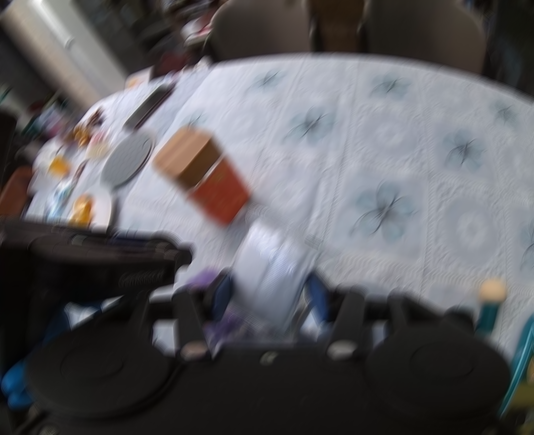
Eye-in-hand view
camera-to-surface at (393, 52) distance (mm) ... 723
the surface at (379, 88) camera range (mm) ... 380
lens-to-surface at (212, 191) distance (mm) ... 279
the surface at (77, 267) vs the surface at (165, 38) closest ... surface at (77, 267)
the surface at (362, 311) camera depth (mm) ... 77
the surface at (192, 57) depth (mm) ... 1620
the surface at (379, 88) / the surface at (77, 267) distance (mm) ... 486
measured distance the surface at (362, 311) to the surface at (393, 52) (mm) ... 1039
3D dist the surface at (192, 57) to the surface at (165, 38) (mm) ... 852
